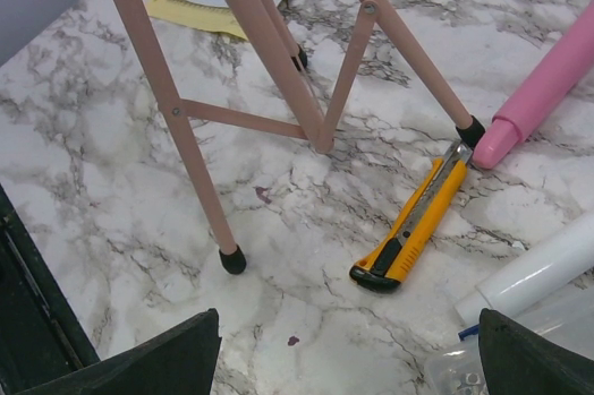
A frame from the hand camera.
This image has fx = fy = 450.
- distance, fingertips to the tripod: 225 millimetres
